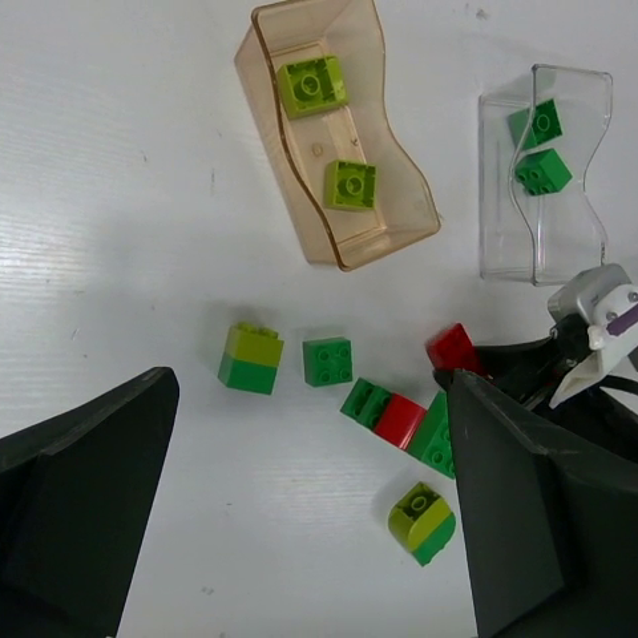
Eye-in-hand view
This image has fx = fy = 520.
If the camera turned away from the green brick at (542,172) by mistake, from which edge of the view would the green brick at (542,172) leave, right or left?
right
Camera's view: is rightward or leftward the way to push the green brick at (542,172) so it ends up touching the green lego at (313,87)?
leftward
